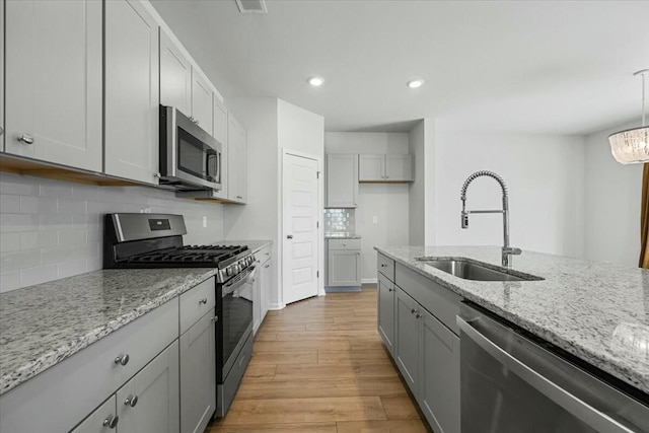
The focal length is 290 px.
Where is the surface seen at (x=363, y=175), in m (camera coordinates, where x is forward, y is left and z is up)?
(4.93, -0.67, 0.70)

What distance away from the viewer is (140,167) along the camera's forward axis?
1415 millimetres

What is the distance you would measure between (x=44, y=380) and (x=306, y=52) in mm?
2903

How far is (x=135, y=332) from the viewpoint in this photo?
2.97 feet

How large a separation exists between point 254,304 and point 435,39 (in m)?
2.83

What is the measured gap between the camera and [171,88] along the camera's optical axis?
172cm

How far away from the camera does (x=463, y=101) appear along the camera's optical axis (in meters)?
3.94

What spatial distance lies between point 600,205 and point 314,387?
604 centimetres

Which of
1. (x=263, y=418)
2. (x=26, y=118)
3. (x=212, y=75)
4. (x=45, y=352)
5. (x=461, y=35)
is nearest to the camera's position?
(x=45, y=352)

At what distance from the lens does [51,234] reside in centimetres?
126

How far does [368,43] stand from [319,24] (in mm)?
508

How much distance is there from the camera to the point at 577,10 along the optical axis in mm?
2164

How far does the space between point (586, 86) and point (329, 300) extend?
4168 millimetres

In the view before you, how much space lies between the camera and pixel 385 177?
16.2 feet

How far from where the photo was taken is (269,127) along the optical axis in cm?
376

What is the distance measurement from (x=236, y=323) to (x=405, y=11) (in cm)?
259

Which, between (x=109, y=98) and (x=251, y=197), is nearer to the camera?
(x=109, y=98)

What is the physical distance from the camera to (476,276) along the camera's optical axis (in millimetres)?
1827

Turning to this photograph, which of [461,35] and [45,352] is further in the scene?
[461,35]

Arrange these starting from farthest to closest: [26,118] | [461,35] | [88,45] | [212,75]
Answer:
[212,75]
[461,35]
[88,45]
[26,118]

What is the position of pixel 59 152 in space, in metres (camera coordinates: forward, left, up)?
(0.95, 0.88, 0.21)

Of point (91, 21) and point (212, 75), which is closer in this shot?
point (91, 21)

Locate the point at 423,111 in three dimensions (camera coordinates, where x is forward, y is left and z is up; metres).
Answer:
(4.27, -1.47, 1.57)
